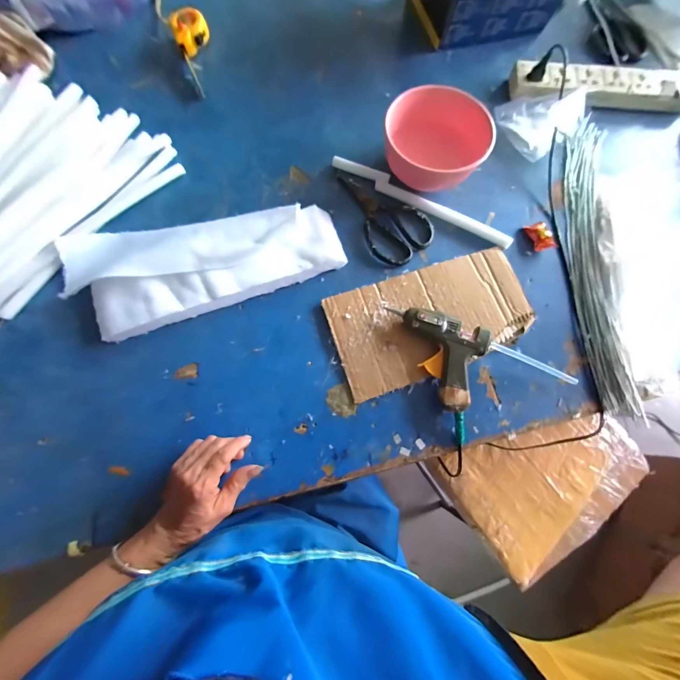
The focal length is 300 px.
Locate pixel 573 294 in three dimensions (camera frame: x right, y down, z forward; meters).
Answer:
(0.337, -0.066, 0.437)

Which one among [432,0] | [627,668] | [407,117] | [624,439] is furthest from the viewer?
[624,439]

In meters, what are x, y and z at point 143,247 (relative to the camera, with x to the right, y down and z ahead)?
(-0.272, -0.128, 0.419)

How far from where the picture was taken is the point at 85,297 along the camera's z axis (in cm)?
40.6

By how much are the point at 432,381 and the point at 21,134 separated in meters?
0.64

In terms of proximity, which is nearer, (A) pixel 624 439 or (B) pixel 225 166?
(B) pixel 225 166

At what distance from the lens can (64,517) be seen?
1.142ft

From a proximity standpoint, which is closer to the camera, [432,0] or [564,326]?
[564,326]

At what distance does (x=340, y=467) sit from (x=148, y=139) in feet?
1.80

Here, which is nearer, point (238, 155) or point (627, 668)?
point (627, 668)

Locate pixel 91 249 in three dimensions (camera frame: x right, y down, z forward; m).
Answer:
(-0.344, -0.125, 0.419)

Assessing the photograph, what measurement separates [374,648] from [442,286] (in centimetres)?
37.9

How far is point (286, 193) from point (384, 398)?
0.34 meters

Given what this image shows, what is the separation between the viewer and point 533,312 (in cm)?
42.4

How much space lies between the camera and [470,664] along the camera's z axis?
0.17 m

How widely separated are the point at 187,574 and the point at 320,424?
7.51 inches

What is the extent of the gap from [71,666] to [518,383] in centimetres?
47.0

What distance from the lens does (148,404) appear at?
38.8 centimetres

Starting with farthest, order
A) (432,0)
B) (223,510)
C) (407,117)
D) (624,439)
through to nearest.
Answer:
1. (624,439)
2. (432,0)
3. (407,117)
4. (223,510)

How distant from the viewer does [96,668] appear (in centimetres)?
17.0

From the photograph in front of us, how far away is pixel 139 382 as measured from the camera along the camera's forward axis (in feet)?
1.29

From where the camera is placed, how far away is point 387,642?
0.18 m

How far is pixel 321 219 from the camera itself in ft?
1.44
